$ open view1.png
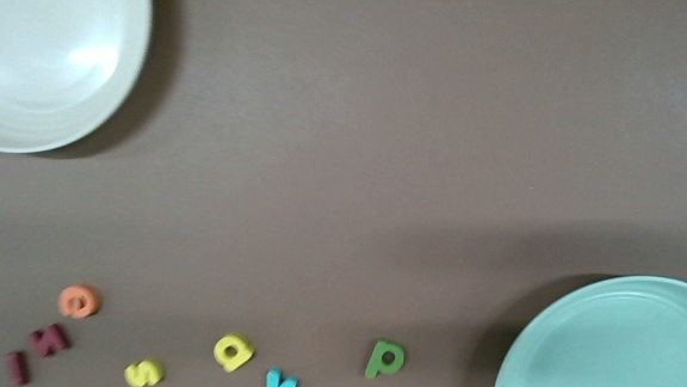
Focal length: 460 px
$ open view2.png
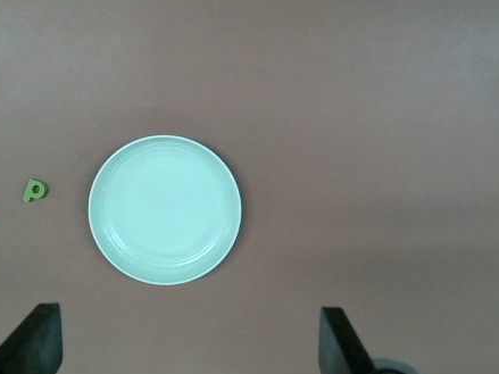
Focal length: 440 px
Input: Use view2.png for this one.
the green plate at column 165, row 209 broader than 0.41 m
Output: Nope.
